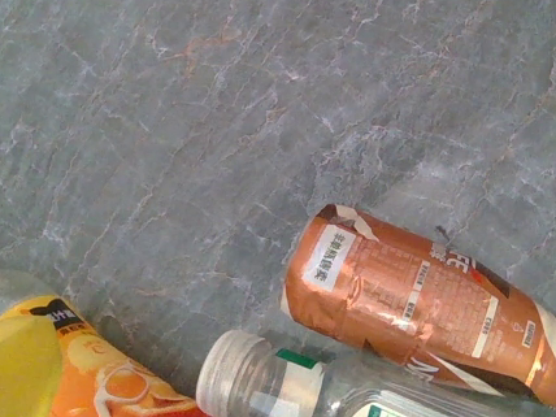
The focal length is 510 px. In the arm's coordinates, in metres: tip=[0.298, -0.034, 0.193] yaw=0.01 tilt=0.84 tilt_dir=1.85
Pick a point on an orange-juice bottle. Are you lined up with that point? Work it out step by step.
Orange-juice bottle: at (114, 415)
Where the gripper would land if lowered straight down: (399, 337)
Error right in the picture ≈ -0.126 m
Error up in the picture ≈ -0.032 m
Picture right, in the arm's axes = (cos(yaw), sin(yaw)) = (cos(0.01), sin(0.01)) = (1.000, 0.010)
Picture up, in the arm's axes = (-sin(yaw), cos(yaw)) = (-0.010, 1.000)
Move = error right × picture right + error up × picture up = -0.126 × (1.000, 0.010) + (-0.032) × (-0.010, 1.000) = (-0.126, -0.033) m
Goal = tip + move = (0.298, -0.034) + (-0.126, -0.033) = (0.172, -0.067) m
Distance to move = √((-0.126)² + (-0.033)²) = 0.130 m
Lined up (within 0.02 m)? 0.130 ≥ 0.02, so no
